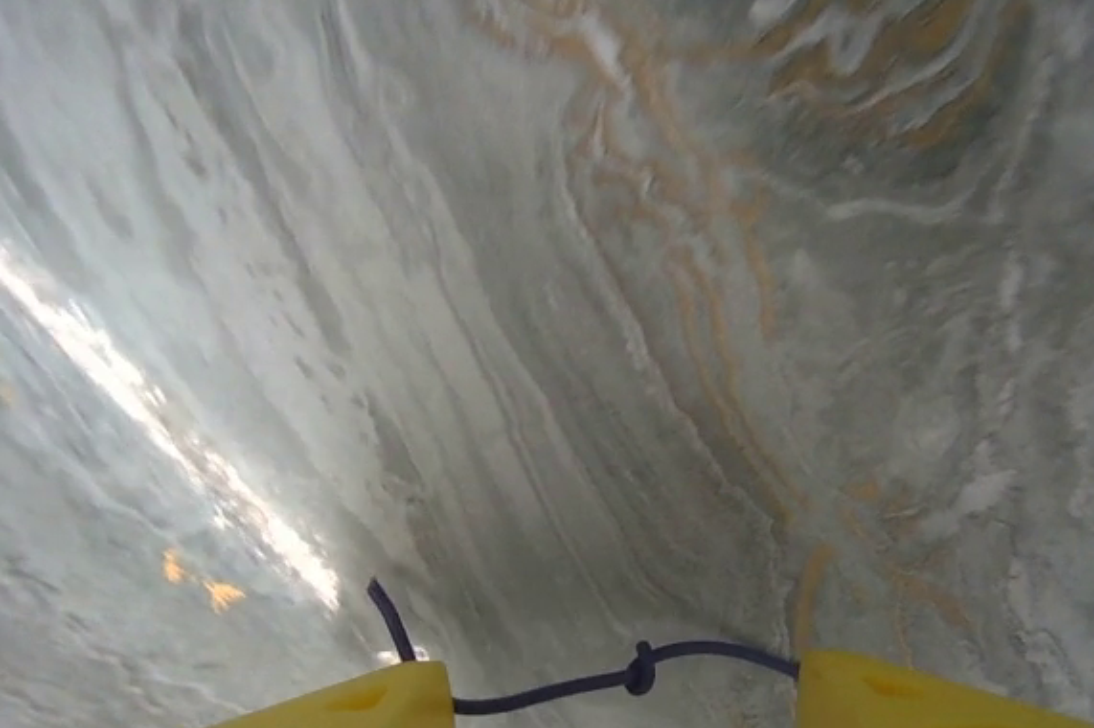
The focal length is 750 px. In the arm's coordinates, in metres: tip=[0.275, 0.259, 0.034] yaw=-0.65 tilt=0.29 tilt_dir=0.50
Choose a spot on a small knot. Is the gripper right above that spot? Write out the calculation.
Small knot: at (638, 675)
Where the gripper would land: (608, 621)
Error right in the picture ≈ 0.004 m
Error up in the picture ≈ -0.009 m
Picture right, in the arm's axes = (cos(yaw), sin(yaw)) = (cos(-0.65), sin(-0.65)) = (0.796, -0.605)
Picture up, in the arm's axes = (-sin(yaw), cos(yaw)) = (0.605, 0.796)
Move = error right × picture right + error up × picture up = 0.004 × (0.796, -0.605) + (-0.009) × (0.605, 0.796) = (-0.002, -0.010) m
New position = tip + move = (0.275, 0.259) + (-0.002, -0.010) = (0.273, 0.249) m
Length of the move = √((-0.002)² + (-0.010)²) = 0.010 m
Lined up (within 0.02 m)? 0.010 < 0.02, so yes
